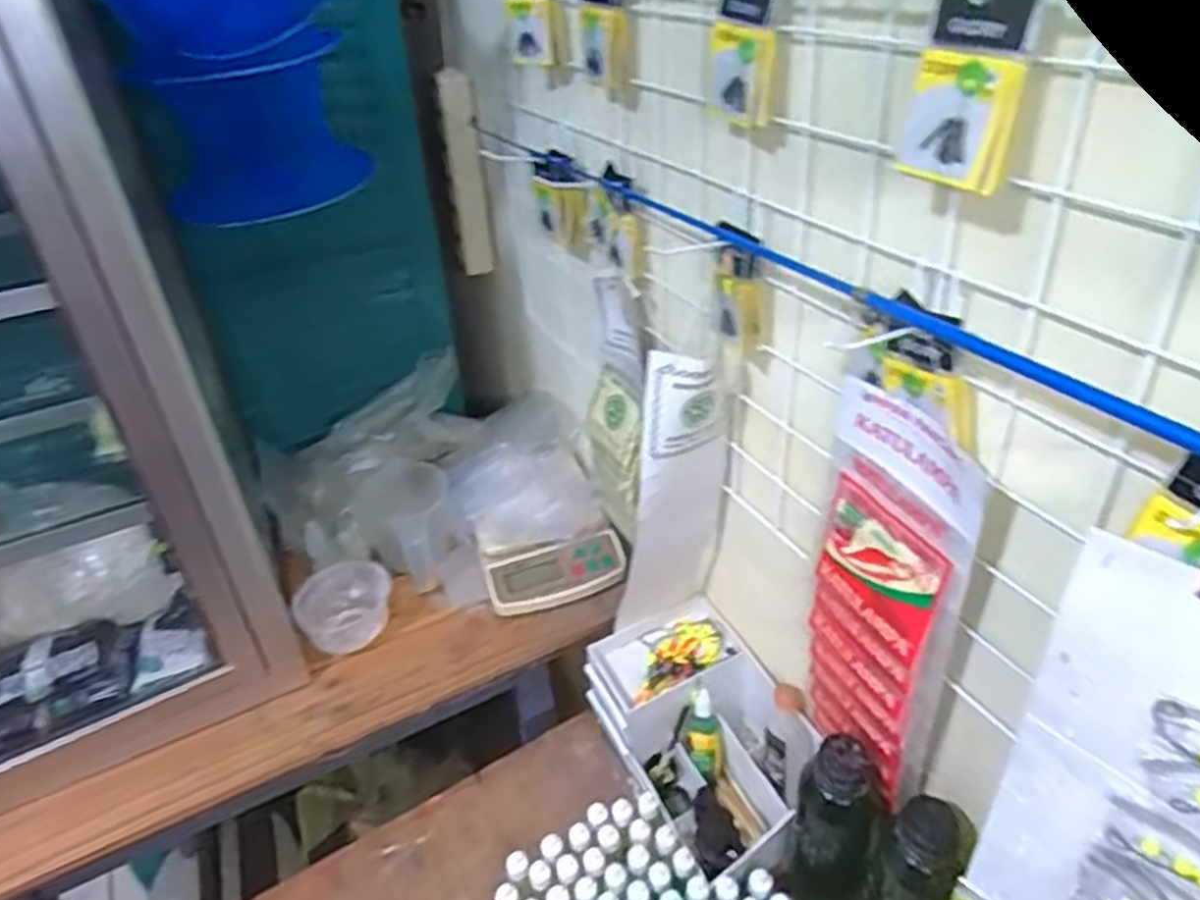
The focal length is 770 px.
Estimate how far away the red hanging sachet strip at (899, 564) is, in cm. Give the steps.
Opposite edges: (943, 425), (888, 799)
True size ≈ 26.6 cm
Apparent size = √((943 - 888)² + (799 - 425)²) = 378 px
Distance = focal length · true size / apparent size = 770 · 26.6 / 378 = 54.2 cm
